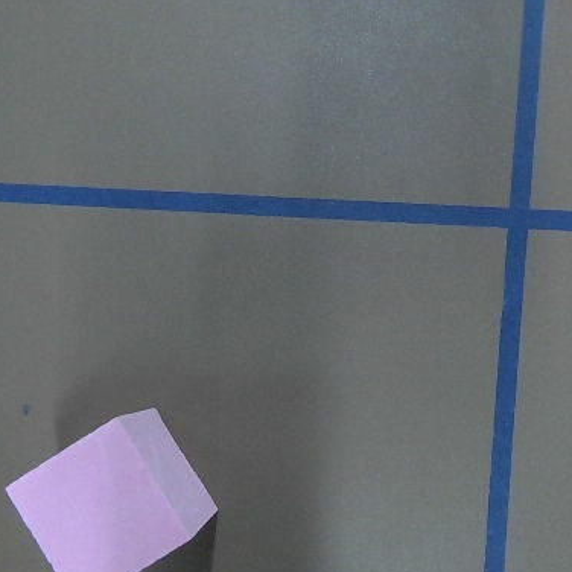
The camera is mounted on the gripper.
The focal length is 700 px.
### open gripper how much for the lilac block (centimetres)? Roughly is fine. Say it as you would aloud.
Eight centimetres.

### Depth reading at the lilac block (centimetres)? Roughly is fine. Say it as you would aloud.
Thirty-one centimetres.

